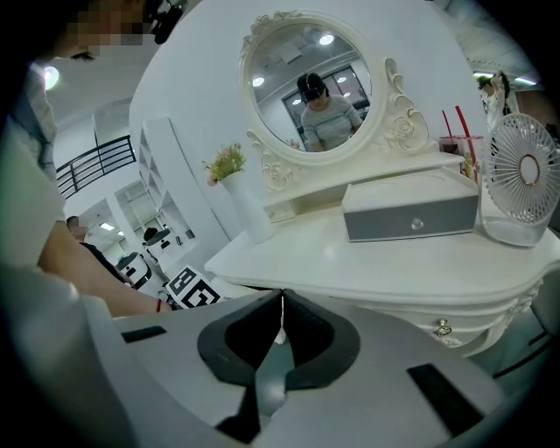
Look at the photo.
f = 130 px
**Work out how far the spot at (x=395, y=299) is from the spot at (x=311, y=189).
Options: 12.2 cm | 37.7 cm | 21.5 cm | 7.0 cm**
37.7 cm

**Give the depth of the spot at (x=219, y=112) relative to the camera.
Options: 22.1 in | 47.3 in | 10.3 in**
22.1 in

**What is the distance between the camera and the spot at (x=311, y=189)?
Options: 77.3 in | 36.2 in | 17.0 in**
17.0 in

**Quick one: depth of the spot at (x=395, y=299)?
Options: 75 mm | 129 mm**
129 mm

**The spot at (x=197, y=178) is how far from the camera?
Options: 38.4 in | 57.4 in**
38.4 in

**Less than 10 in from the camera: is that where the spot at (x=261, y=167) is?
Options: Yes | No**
No

